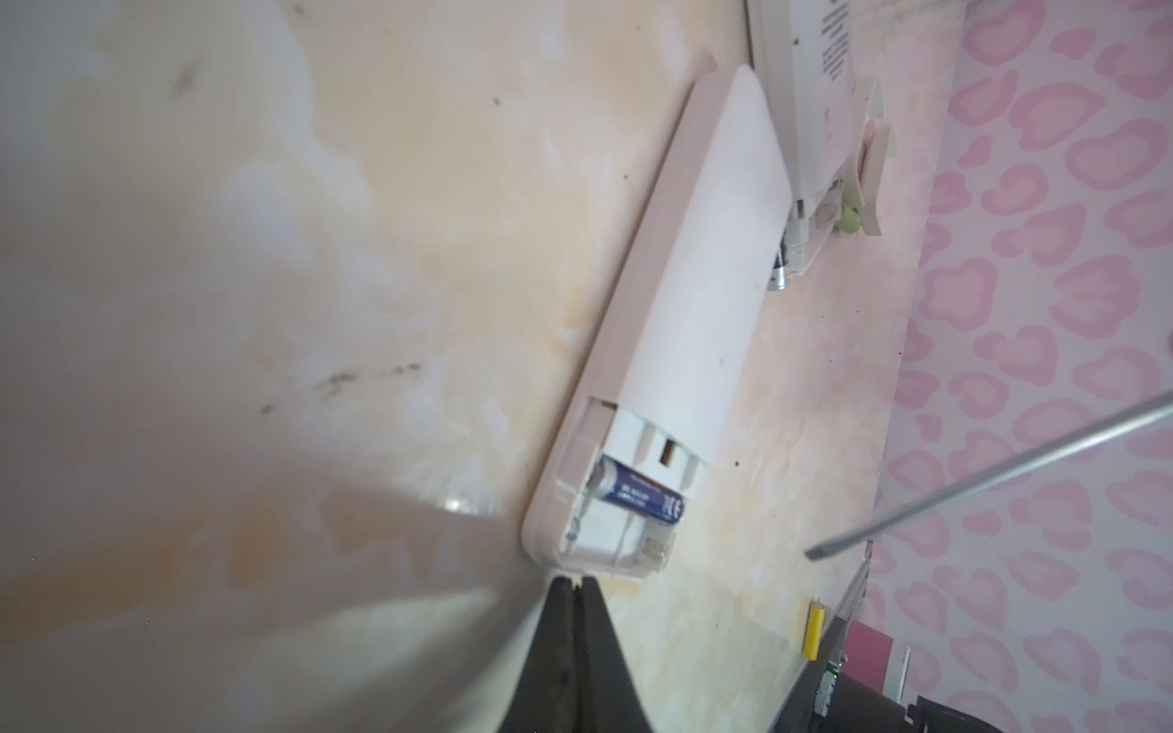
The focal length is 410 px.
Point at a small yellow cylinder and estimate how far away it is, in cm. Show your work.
Position in the image: (816, 614)
Endpoints: (809, 659), (818, 604)
Size in pixels = √((818 − 809)² + (659 − 604)²) = 56 px
Actual size ≈ 4.7 cm
Distance from the camera = focal length × actual size ÷ size in pixels = 410 × 4.7 ÷ 56 = 34.4 cm
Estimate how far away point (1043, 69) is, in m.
0.506
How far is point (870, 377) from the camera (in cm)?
39.3
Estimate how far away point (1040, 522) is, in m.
0.508
